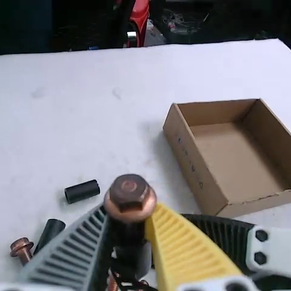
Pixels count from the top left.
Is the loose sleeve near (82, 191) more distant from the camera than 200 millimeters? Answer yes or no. Yes
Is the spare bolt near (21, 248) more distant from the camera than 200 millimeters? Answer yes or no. Yes
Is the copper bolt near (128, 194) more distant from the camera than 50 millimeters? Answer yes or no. Yes
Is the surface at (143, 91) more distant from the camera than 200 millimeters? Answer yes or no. Yes
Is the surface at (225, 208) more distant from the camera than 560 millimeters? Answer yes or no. No
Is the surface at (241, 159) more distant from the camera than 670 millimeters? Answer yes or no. No
